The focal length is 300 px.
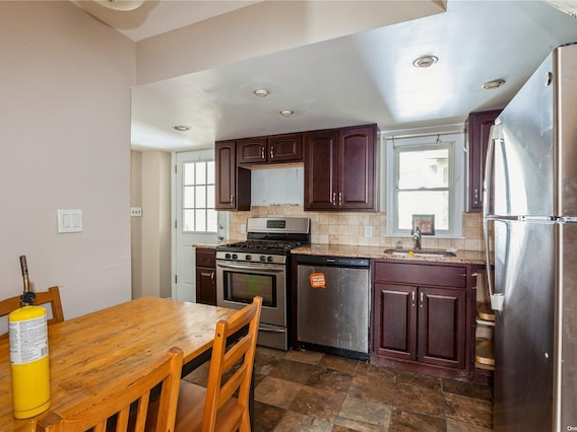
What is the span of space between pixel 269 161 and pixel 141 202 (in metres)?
2.13

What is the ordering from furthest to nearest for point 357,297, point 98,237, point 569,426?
point 357,297, point 98,237, point 569,426

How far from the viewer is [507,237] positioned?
1443 millimetres

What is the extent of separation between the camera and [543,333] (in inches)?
42.0

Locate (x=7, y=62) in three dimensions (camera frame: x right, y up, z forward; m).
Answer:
(-1.34, 0.73, 1.38)

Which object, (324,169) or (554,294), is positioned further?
(324,169)

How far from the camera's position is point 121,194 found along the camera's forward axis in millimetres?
1940

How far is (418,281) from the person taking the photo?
8.18 ft

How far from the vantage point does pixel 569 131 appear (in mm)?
960

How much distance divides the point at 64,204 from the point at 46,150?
0.97ft

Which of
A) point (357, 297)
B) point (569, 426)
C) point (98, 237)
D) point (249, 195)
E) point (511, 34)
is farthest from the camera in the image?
point (249, 195)

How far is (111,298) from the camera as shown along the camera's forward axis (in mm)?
1869

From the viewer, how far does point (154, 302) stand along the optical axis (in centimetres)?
170

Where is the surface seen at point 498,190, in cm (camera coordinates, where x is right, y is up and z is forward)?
(105, 13, 154)

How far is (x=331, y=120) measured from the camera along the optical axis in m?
2.80

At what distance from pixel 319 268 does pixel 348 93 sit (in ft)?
4.91

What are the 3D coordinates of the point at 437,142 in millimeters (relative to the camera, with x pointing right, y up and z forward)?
(1484, 736, 3050)

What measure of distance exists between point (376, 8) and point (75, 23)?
1652 mm

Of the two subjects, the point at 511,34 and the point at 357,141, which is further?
the point at 357,141

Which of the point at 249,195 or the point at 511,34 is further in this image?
the point at 249,195

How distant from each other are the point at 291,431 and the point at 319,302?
1.11 m

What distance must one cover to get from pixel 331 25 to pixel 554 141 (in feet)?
3.57

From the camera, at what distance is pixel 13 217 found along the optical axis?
1.41 metres
